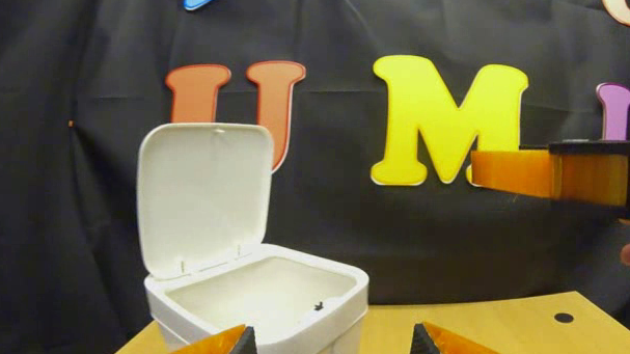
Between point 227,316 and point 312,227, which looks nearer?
point 227,316

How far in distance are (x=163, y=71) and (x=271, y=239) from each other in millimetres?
511

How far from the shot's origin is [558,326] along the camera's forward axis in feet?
1.702

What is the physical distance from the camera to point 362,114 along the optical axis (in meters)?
0.643

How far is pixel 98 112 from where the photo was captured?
26.13 inches

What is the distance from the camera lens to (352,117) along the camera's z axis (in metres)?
0.647

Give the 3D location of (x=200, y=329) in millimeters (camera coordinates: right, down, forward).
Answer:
(-99, 143, 240)

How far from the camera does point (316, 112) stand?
0.655 m

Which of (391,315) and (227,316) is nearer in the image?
(227,316)

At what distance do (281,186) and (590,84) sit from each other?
2.538ft

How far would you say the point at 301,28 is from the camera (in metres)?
0.657

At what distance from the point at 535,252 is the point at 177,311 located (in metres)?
0.745

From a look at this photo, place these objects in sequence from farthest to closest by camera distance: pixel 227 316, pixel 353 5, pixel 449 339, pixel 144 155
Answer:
pixel 353 5 → pixel 227 316 → pixel 144 155 → pixel 449 339

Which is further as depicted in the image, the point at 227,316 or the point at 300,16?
the point at 300,16

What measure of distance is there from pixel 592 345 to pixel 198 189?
79.6 cm

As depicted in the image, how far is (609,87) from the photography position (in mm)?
531

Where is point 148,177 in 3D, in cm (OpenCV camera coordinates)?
(-17.3, -0.2, 31.4)

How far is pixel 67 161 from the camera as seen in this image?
0.659m

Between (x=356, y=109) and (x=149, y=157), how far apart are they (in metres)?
0.436

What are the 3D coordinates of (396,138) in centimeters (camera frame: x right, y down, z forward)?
(16.1, -8.8, 63.9)

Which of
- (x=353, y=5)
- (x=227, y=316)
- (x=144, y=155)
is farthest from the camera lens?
(x=353, y=5)

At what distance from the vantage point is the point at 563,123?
59.4 cm

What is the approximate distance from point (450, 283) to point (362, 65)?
0.581 m
